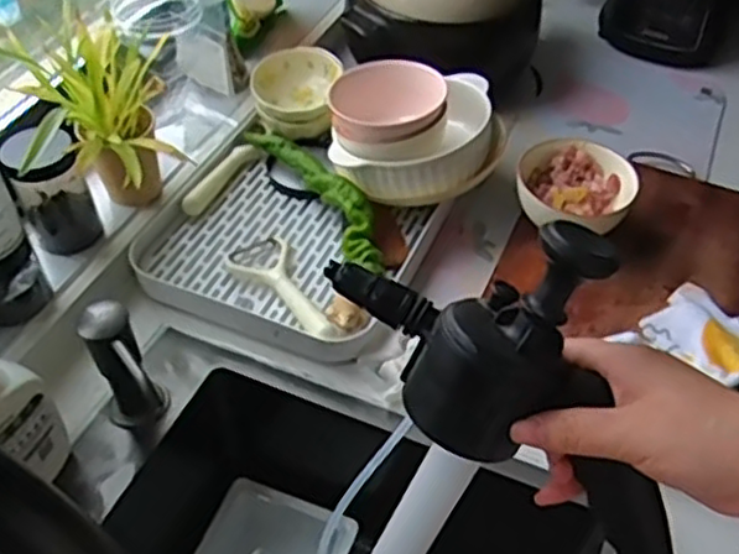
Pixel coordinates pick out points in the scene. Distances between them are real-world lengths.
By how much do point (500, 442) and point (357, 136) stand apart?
423 millimetres

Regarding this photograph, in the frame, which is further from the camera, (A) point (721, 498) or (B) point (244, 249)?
(B) point (244, 249)

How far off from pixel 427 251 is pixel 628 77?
16.47 inches

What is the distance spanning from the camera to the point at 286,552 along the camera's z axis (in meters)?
0.781

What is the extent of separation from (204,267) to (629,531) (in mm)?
477

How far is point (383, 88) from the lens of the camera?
823 mm

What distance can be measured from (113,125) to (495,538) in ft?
1.718

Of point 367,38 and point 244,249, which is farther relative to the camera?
point 367,38

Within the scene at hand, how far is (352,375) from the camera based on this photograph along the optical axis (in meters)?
0.713

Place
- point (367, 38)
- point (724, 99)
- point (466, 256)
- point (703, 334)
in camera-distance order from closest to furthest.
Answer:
1. point (703, 334)
2. point (466, 256)
3. point (367, 38)
4. point (724, 99)

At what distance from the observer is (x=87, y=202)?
75.0cm

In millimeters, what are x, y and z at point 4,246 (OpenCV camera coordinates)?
(-278, -23, 627)

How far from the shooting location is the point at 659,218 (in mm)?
798

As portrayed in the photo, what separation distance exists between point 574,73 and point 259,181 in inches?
17.84

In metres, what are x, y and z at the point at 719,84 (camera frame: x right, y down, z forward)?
(0.448, -0.246, 1.009)

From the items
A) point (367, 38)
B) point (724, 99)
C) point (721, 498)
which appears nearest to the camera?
point (721, 498)

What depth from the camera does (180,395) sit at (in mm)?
708

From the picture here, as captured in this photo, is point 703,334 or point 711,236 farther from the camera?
point 711,236

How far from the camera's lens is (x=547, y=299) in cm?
38.7

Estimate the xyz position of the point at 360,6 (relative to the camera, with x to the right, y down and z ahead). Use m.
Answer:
(-0.009, -0.303, 0.902)

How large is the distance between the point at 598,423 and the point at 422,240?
0.440m

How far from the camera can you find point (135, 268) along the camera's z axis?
0.745 meters

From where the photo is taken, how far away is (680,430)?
35.5 centimetres
